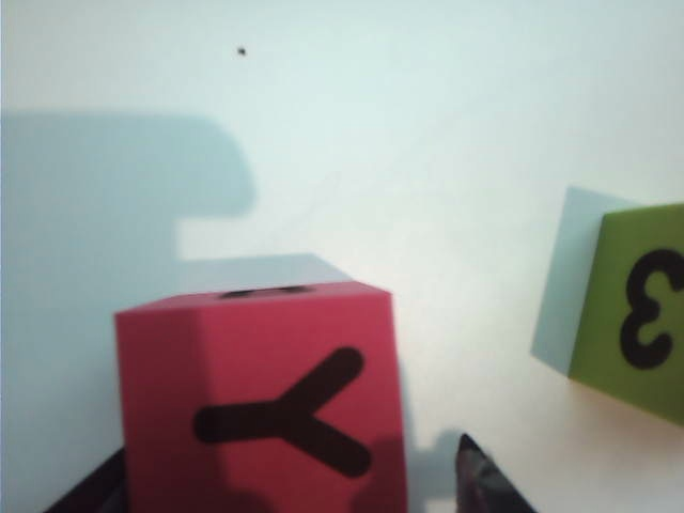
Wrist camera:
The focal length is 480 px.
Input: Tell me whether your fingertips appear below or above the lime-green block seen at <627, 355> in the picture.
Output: below
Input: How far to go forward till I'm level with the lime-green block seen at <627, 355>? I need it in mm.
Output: 33
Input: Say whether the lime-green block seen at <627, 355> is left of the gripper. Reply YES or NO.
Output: NO
